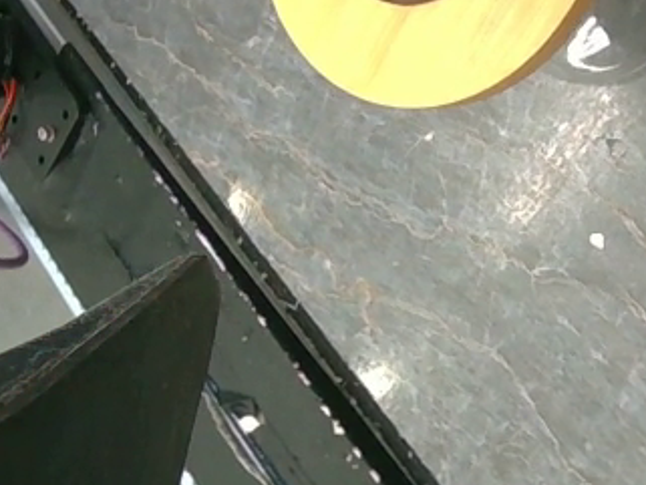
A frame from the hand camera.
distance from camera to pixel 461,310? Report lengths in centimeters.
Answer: 41.7 centimeters
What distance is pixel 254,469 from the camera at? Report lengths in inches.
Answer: 20.2 inches
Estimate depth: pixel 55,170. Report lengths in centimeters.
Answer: 61.1 centimeters
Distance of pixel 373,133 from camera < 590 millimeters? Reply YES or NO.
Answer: YES
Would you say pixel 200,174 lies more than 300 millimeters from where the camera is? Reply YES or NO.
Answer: YES
